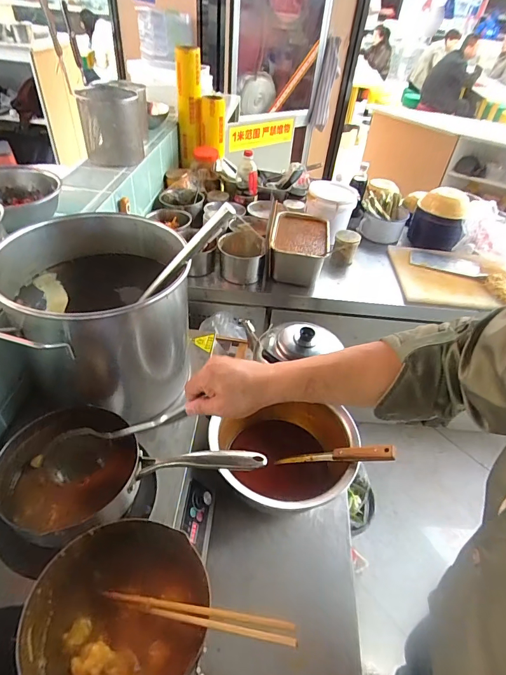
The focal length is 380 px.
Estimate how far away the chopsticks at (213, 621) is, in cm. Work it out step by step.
Edge pixels: (103, 594), (295, 635)
True size ≈ 22.4 cm
Size in pixels = √((295 − 103)² + (635 − 594)²) = 196 px
Depth = focal length × true size / size in pixels = 380 × 22.4 / 196 = 43.4 cm
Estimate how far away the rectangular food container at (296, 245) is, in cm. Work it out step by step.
Edge pixels: (300, 213), (300, 287)
True size ≈ 24.4 cm
Size in pixels = 287 − 213 = 74 px
Depth = focal length × true size / size in pixels = 380 × 24.4 / 74 = 125.3 cm
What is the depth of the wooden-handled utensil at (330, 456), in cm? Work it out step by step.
Edge pixels: (277, 460), (395, 457)
True size ≈ 22.7 cm
Size in pixels = √((395 − 277)² + (460 − 457)²) = 118 px
Depth = focal length × true size / size in pixels = 380 × 22.7 / 118 = 73.1 cm
